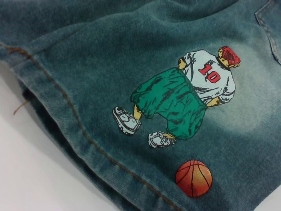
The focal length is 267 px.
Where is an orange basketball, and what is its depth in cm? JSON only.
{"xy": [193, 178], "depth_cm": 20.1}
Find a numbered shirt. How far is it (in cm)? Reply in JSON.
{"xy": [212, 80], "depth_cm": 24.8}
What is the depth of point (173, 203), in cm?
18.3
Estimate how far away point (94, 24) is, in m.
0.195
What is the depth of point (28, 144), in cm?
17.1
